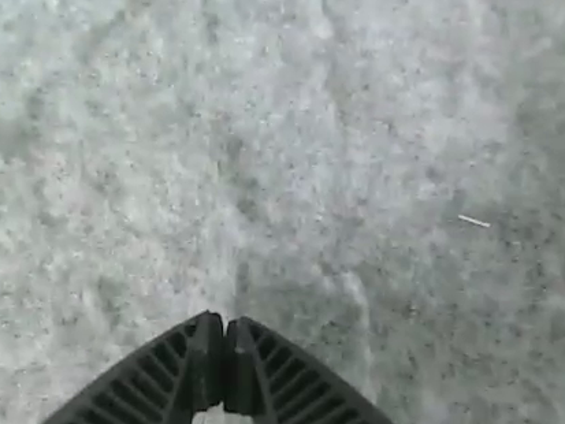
From the viewpoint of this photo, the surface at 564,170 is 13.9 cm away.
distance from the surface at 274,85 to the surface at 70,77 is roughly 4.9 cm
From the surface at 263,74 to the surface at 553,85 it is 6.6 cm.
From the viewpoint of this photo, the surface at 70,77 is 14.8 cm away.
The depth at the surface at 562,40 is 14.3 cm.
